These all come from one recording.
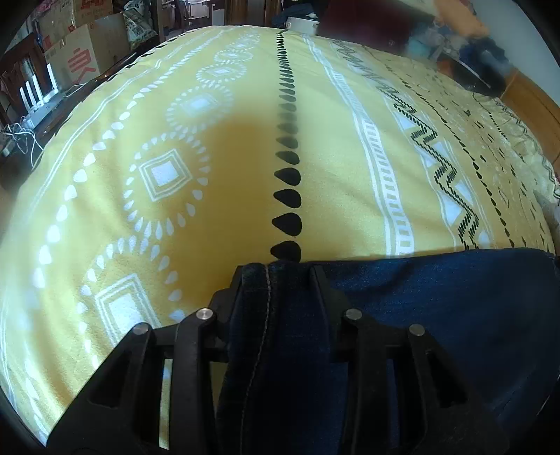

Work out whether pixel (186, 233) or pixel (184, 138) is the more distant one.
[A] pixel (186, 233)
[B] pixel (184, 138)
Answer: B
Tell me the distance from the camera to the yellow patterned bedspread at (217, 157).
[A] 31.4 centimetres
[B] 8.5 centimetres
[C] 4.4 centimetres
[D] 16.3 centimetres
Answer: D
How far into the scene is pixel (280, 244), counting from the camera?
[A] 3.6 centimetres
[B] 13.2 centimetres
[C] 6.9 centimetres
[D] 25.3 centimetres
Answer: B
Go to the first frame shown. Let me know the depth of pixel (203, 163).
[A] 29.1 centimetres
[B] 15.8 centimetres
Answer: B
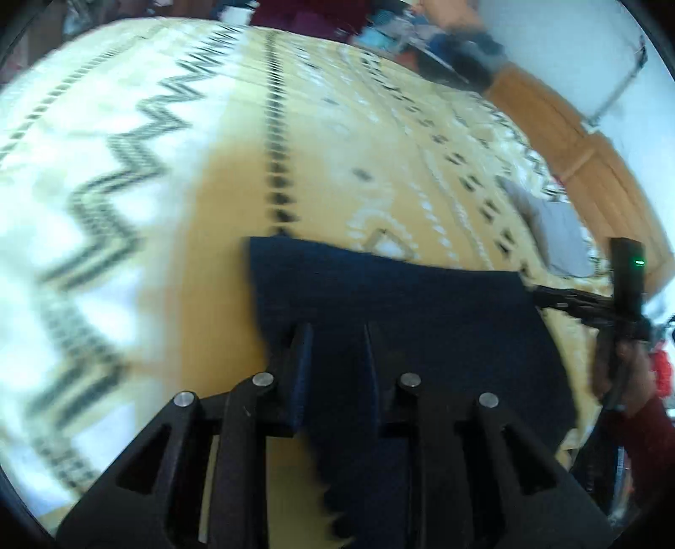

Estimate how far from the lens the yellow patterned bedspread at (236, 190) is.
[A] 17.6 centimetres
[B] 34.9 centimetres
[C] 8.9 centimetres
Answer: A
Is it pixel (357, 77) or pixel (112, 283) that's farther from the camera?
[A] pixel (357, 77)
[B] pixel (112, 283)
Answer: A
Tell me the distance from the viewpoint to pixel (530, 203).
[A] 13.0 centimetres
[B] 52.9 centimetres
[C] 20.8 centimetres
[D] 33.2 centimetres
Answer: B
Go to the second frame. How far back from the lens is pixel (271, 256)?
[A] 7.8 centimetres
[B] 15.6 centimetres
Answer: B
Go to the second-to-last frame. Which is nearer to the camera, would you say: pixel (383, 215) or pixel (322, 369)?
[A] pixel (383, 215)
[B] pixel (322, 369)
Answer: B
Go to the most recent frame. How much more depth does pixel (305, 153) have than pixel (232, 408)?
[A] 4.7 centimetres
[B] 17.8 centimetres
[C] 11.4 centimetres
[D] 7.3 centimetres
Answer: B
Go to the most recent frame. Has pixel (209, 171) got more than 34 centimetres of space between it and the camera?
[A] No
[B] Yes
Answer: A
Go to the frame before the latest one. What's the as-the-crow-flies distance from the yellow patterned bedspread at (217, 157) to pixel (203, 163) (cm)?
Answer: 1.2 centimetres.
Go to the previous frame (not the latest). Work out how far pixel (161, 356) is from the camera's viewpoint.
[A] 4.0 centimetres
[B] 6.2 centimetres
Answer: B
